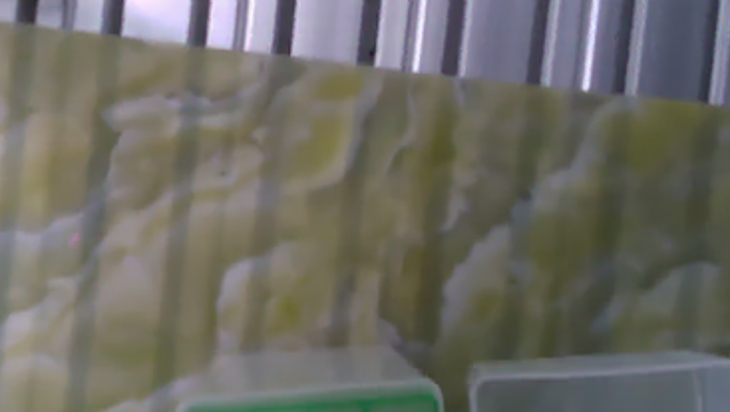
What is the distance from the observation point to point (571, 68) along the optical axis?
43.1 cm

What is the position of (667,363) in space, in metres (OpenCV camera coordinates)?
(0.135, 0.071, 0.410)

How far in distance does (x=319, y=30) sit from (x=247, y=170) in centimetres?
7.4

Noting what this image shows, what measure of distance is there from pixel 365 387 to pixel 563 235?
0.566 ft

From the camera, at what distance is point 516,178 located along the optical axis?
42.6 cm

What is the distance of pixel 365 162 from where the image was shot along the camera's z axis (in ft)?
1.38

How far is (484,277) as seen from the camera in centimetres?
42.3

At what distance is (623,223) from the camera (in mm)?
428

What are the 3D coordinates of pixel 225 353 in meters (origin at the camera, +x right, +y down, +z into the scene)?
(-0.065, 0.069, 0.416)

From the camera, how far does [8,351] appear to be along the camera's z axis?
410 millimetres

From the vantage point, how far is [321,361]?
1.366 feet

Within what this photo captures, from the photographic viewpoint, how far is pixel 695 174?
1.411 ft

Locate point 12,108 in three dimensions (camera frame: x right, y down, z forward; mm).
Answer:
(-164, -45, 414)

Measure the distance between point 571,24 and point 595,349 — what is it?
0.15 metres

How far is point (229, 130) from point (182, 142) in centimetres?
2.3

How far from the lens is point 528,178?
42.6 cm

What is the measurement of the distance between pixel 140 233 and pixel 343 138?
10.5 centimetres

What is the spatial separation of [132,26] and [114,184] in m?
0.07
